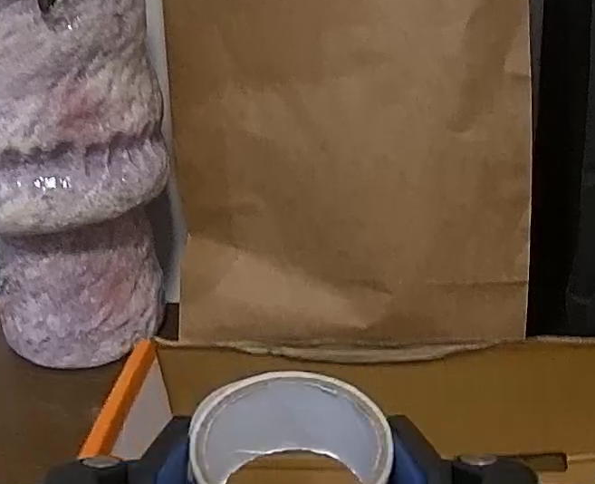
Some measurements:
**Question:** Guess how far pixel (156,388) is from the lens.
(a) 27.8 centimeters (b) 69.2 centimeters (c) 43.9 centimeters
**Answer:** (a) 27.8 centimeters

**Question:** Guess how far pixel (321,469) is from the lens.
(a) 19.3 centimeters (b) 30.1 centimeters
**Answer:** (b) 30.1 centimeters

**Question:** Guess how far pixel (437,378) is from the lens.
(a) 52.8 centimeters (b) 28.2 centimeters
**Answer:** (b) 28.2 centimeters

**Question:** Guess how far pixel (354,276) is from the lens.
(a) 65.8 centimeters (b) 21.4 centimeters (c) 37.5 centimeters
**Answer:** (c) 37.5 centimeters

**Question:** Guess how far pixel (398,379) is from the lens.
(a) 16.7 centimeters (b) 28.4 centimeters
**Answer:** (b) 28.4 centimeters

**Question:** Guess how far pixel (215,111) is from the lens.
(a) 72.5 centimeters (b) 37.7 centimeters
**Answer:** (b) 37.7 centimeters

